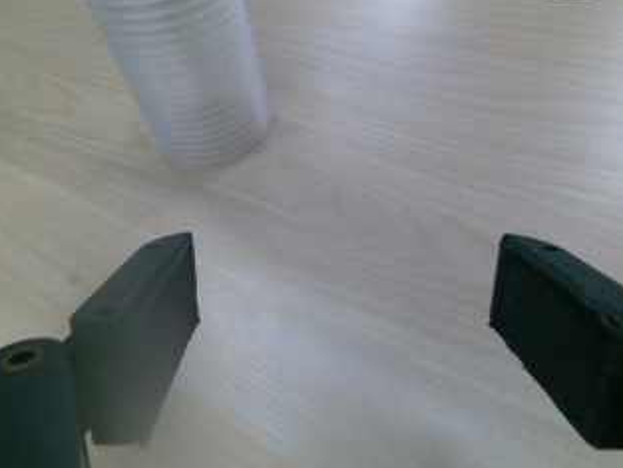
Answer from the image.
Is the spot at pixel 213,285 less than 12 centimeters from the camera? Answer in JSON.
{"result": false}
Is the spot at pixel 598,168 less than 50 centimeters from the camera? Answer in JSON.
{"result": true}
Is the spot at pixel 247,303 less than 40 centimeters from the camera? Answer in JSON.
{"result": true}
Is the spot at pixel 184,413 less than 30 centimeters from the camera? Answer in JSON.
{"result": true}
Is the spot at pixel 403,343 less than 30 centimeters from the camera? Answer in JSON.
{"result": true}
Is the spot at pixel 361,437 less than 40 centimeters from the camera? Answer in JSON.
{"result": true}
